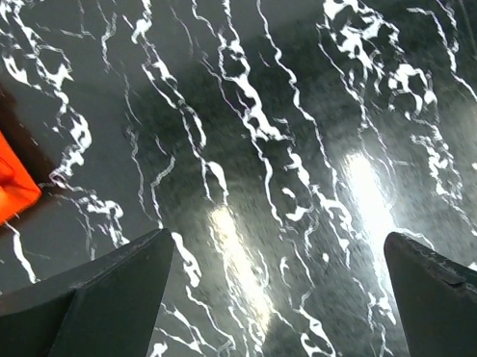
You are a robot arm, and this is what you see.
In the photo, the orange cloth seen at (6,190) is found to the left of the gripper.
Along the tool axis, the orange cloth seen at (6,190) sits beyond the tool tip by 10.8 cm.
